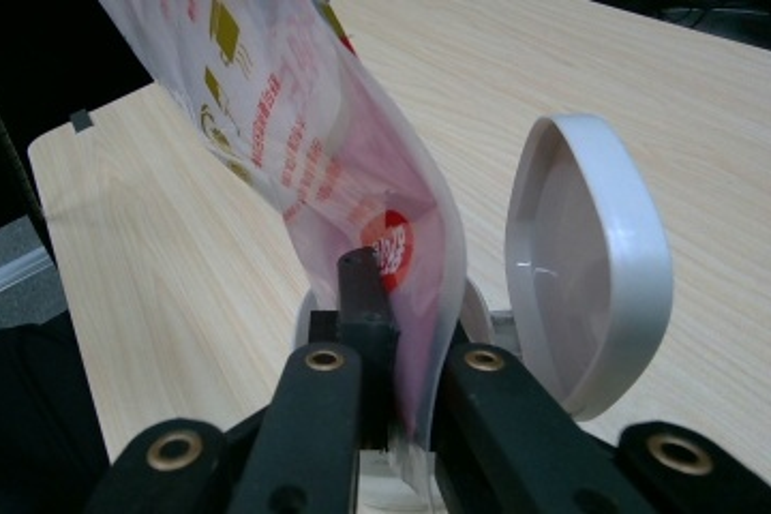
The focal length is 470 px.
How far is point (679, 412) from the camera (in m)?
0.23
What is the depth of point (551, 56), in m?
0.45
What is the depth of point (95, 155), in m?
0.48
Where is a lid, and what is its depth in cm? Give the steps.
Pixel: (583, 262)
Endpoints: (563, 117), (611, 404)
Span in pixels = √((611 - 563)² + (404 - 117)²) = 291 px
Real span ≈ 7.3 cm
Distance from the camera = focal length × real span / span in pixels = 470 × 7.3 / 291 = 11.8 cm
